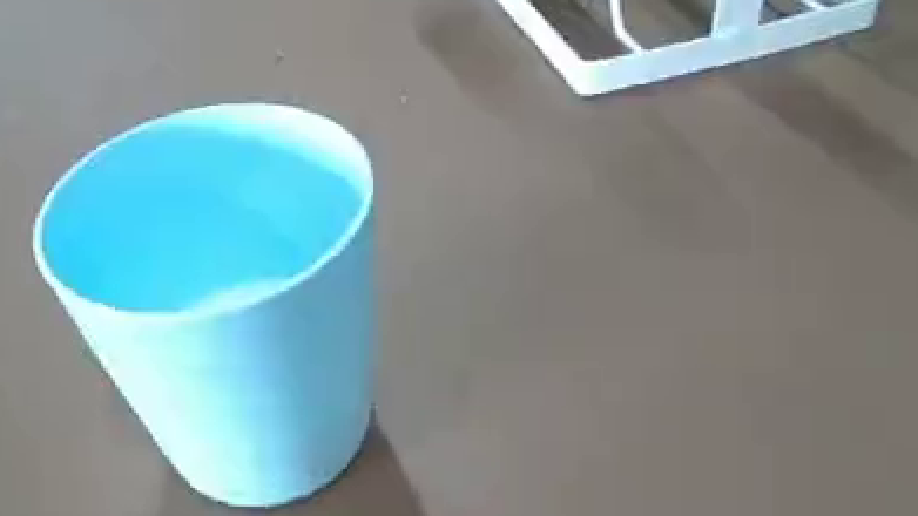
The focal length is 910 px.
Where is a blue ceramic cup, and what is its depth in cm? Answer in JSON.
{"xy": [235, 317], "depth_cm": 17.8}
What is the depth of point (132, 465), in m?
0.255
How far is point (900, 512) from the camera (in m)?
0.216
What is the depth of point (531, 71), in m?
0.379
